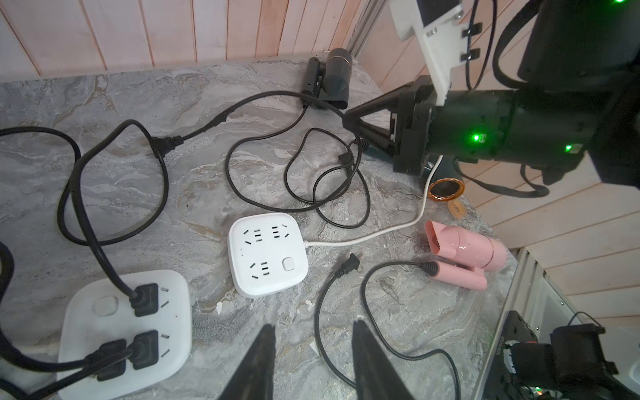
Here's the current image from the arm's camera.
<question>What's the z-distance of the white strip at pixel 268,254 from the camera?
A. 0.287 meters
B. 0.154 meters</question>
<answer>A</answer>
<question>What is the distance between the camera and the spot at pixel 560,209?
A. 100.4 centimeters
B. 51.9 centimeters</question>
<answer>B</answer>
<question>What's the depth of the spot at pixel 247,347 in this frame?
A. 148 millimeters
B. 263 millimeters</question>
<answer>B</answer>
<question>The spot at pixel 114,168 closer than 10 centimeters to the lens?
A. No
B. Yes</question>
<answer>A</answer>
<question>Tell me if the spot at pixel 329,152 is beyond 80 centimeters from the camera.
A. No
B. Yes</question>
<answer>A</answer>
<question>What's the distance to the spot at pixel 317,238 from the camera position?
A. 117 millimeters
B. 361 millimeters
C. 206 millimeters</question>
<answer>B</answer>
